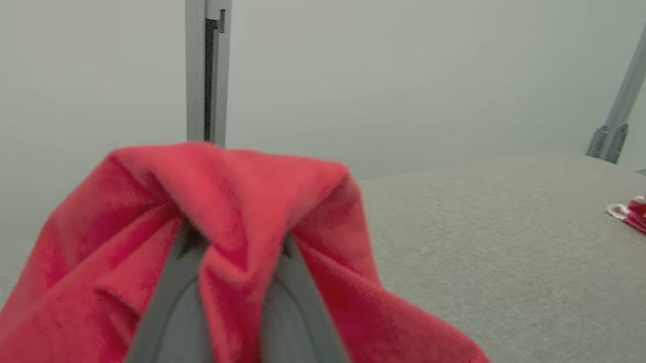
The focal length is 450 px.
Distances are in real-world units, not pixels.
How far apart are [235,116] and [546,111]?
0.779 meters

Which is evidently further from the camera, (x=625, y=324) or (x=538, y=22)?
(x=538, y=22)

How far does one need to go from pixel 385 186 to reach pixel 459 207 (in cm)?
7.9

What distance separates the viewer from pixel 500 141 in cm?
114.0

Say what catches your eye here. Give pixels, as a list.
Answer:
- garment [390, 346]

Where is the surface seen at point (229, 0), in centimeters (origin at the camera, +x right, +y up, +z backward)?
(-13.9, 27.6, -65.2)

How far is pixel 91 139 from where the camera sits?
640 mm

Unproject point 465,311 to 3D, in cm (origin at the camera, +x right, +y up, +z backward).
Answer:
(10.0, -9.2, -34.6)

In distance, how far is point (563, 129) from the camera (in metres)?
1.189

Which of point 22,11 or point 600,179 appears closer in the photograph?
point 22,11

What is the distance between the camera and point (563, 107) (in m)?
1.159

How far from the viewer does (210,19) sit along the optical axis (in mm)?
654

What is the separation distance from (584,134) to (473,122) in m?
0.355

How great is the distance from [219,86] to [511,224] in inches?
18.26

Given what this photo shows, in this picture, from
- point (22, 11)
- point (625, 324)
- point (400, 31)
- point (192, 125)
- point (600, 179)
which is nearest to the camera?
point (625, 324)

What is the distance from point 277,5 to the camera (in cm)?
69.8

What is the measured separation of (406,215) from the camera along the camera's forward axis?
46.1cm

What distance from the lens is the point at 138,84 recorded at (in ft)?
2.102
